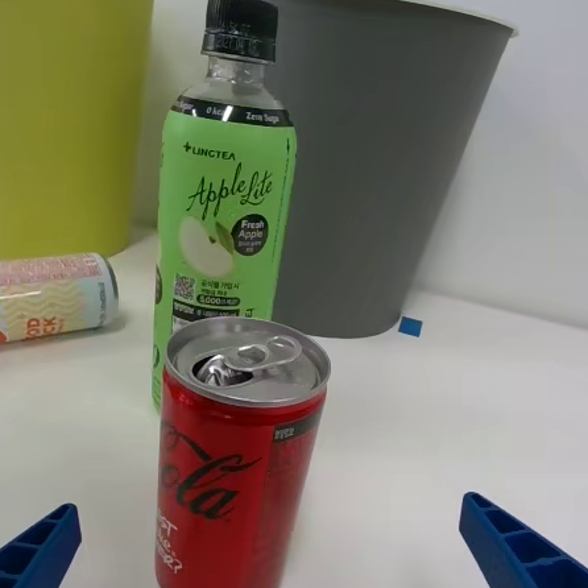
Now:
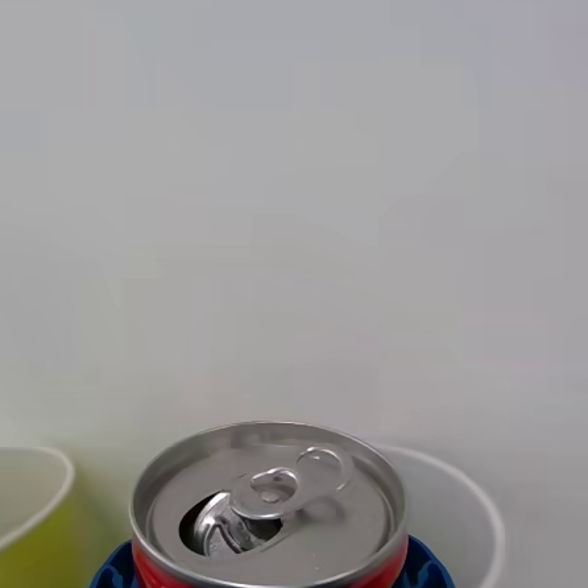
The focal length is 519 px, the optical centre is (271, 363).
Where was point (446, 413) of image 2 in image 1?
[482, 3]
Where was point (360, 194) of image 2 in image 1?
out of view
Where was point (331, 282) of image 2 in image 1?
out of view
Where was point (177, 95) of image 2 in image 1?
out of view
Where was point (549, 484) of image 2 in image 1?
[539, 88]
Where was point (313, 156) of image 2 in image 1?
out of view
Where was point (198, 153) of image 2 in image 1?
out of view
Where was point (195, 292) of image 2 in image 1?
out of view
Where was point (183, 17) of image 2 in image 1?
out of view
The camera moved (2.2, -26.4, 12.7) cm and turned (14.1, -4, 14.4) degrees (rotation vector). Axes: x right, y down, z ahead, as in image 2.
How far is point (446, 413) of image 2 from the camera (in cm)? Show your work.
Same point in image 1: (482, 3)
Lens distortion: small
Corrected for the turn = (482, 3) rotated by (-14.1, 4, -14.4) degrees = (422, 122)
Disparity in y = 122 - 413 = -291 px
Pixels from centre = 122 - 363 = -241 px
Depth = (focal length * move down - pixels from centre * move ahead) / disparity = (519 * (-26.4) - (-241) * 12.7) / (-291) = (-13701.6 - (-3060.7)) / (-291) = -10640.9 / (-291) = 36.6 cm
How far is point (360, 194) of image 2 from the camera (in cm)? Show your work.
Same point in image 1: out of view, so can't triangulate
Depth by eye ≈ 33.0 cm
